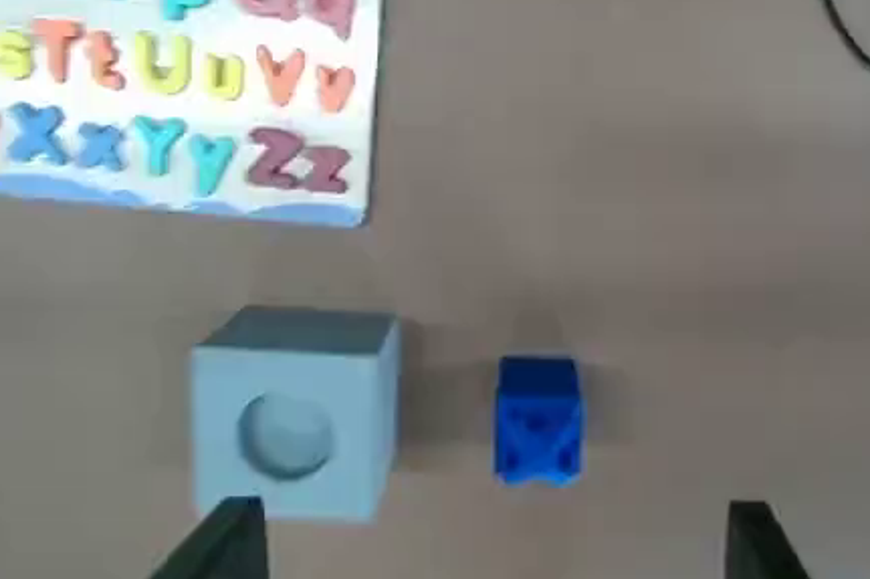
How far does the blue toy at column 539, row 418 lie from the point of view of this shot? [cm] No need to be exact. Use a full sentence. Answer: The depth of the blue toy at column 539, row 418 is 40 cm.
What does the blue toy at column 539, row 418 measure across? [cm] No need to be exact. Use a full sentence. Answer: A gripper closing on the blue toy at column 539, row 418 needs an opening of about 5 cm.
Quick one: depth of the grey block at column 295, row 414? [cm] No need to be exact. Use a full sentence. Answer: In this image, the depth of the grey block at column 295, row 414 is roughly 40 cm.
